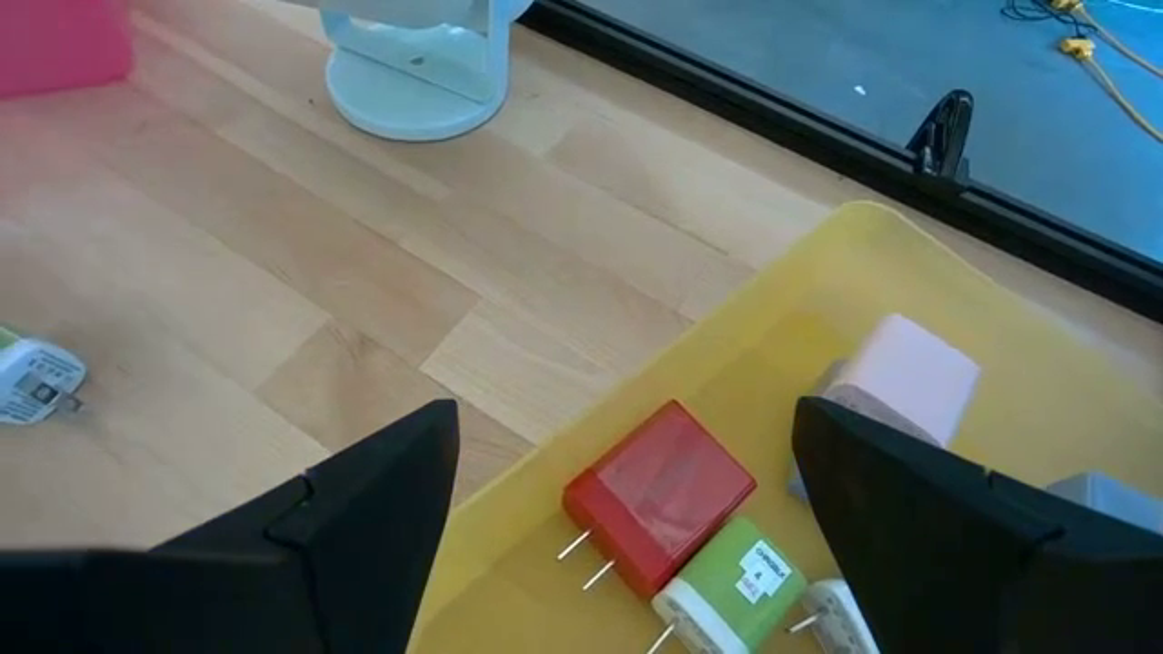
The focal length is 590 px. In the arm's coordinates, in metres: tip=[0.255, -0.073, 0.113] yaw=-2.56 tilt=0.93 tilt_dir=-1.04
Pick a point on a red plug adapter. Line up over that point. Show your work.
Red plug adapter: pixel (651, 500)
Going straight down, the gripper lands at: (585, 563)
Gap right in the image ≈ 0.021 m
Gap up in the image ≈ 0.015 m
Image right, in the arm's axes = (cos(yaw), sin(yaw)) = (cos(-2.56), sin(-2.56)) = (-0.836, -0.549)
Image up, in the arm's axes = (-sin(yaw), cos(yaw)) = (0.549, -0.836)
Move = gap right × image right + gap up × image up = 0.021 × (-0.836, -0.549) + 0.015 × (0.549, -0.836) = (-0.009, -0.024) m
Target = tip + move = (0.255, -0.073) + (-0.009, -0.024) = (0.246, -0.097) m
Distance to move = √((-0.009)² + (-0.024)²) = 0.026 m
Lined up before the move (within 0.02 m)? 0.026 ≥ 0.02, so no
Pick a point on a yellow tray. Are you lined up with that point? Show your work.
Yellow tray: pixel (1060, 418)
Going straight down, the gripper lands at: (585, 563)
Gap right in the image ≈ 0.224 m
Gap up in the image ≈ 0.068 m
Image right, in the arm's axes = (cos(yaw), sin(yaw)) = (cos(-2.56), sin(-2.56)) = (-0.836, -0.549)
Image up, in the arm's axes = (-sin(yaw), cos(yaw)) = (0.549, -0.836)
Move = gap right × image right + gap up × image up = 0.224 × (-0.836, -0.549) + 0.068 × (0.549, -0.836) = (-0.150, -0.180) m
Target = tip + move = (0.255, -0.073) + (-0.150, -0.180) = (0.105, -0.253) m
Distance to move = √((-0.150)² + (-0.180)²) = 0.234 m
Lined up (within 0.02 m)? 0.234 ≥ 0.02, so no
